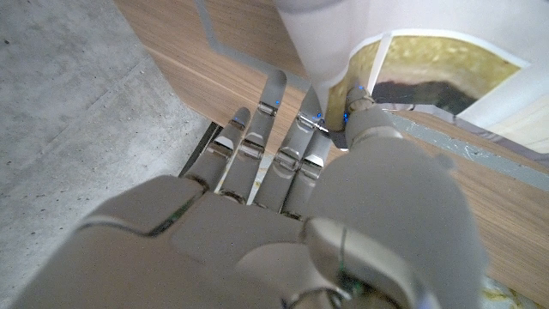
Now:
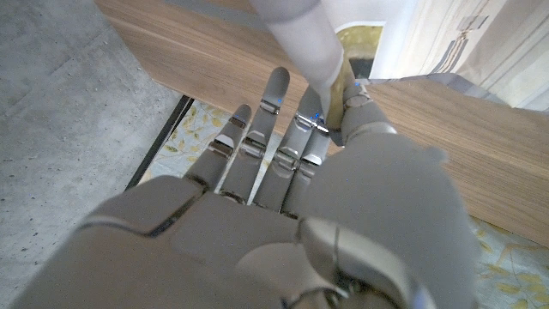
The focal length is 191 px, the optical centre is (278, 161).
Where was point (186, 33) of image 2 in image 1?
[231, 79]
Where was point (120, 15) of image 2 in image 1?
[161, 48]
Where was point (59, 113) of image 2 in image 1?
[92, 145]
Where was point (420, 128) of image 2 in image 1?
[505, 223]
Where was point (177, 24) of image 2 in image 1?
[224, 69]
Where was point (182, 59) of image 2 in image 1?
[220, 96]
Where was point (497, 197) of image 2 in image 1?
out of view
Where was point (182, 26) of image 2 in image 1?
[228, 72]
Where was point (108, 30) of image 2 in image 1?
[145, 59]
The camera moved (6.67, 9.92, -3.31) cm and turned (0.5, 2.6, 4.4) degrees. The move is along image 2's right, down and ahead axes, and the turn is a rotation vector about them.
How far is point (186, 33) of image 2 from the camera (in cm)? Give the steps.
In image 1: (231, 79)
Lens distortion: small, but non-square pixels can throw off triangulation
Depth ~ 35.3 cm
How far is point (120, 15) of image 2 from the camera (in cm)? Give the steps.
In image 1: (161, 48)
Lens distortion: small, but non-square pixels can throw off triangulation
Depth ~ 39.2 cm
